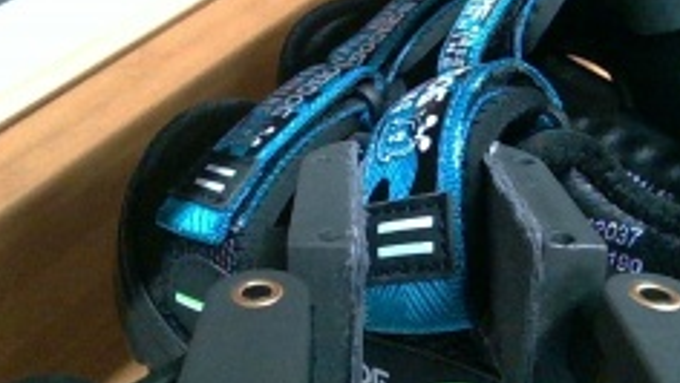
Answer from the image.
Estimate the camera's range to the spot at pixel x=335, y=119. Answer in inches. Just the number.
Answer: 5.7
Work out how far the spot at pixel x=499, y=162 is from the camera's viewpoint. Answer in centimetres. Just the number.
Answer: 9.2
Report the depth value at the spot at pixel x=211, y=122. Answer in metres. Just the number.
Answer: 0.177
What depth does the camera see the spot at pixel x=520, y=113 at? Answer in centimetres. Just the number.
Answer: 11.0
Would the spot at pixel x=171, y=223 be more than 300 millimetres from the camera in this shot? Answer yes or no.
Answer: No
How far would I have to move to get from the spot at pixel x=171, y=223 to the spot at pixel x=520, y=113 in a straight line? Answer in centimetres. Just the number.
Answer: 7.2
